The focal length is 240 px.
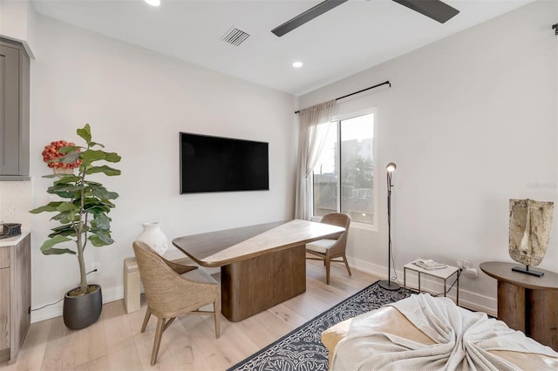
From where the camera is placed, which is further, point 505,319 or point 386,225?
point 386,225

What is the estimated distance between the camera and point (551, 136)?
207 cm

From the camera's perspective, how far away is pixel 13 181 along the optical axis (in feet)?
6.92

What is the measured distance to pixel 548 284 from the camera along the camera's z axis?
5.73ft

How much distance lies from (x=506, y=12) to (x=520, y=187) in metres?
1.69

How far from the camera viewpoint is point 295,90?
13.9 ft

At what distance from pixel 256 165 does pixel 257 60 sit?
60.3 inches

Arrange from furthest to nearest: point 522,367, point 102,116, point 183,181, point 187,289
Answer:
point 183,181
point 102,116
point 187,289
point 522,367

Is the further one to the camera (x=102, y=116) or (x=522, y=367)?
(x=102, y=116)

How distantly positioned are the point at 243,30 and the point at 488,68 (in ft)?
8.34

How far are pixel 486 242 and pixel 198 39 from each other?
3.77 meters

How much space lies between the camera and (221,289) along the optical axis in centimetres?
240

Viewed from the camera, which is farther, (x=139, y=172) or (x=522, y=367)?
(x=139, y=172)

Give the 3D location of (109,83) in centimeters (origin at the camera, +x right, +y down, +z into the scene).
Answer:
(-188, -114, 263)

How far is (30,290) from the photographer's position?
2.21m

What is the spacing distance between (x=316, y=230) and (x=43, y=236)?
2.79 metres

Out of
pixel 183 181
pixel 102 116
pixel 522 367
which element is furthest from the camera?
pixel 183 181

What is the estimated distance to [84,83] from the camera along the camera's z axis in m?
2.50

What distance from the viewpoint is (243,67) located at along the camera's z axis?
11.0 ft

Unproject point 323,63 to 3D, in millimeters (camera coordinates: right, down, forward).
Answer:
(602, -1675, 3236)

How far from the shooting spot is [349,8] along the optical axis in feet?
7.21

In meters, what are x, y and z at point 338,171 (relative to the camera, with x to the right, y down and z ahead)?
(0.99, -0.24, 3.93)

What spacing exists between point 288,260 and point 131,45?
10.1 ft
